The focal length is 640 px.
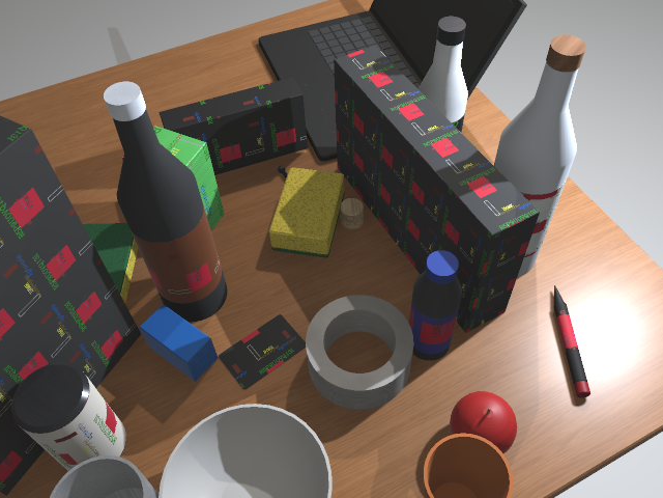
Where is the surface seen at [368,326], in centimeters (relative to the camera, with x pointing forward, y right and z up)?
(71.9, 4.1, -8.7)

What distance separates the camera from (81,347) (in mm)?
648

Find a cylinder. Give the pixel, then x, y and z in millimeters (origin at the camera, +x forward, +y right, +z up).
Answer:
(351, 213), at (801, 25, 45)

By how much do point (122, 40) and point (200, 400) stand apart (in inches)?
74.05

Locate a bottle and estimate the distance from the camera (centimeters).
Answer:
(543, 140), 60.7 centimeters

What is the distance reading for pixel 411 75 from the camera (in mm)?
988

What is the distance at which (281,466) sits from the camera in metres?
0.636

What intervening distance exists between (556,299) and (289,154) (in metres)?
0.411

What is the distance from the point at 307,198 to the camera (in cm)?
80.6

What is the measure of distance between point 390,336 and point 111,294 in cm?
29.5

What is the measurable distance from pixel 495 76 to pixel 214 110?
4.832 ft

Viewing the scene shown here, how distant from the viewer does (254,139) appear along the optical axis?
864 millimetres

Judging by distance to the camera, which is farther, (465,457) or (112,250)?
(112,250)

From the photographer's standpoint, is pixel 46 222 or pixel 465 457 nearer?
pixel 46 222

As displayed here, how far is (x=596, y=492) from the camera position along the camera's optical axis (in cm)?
127.5

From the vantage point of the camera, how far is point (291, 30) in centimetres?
106.7

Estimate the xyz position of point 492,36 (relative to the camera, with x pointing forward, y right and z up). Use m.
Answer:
(0.852, 0.215, 0.283)

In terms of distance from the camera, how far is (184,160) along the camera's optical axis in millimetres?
726

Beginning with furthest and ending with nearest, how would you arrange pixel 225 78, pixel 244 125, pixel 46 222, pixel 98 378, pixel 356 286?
1. pixel 225 78
2. pixel 244 125
3. pixel 356 286
4. pixel 98 378
5. pixel 46 222
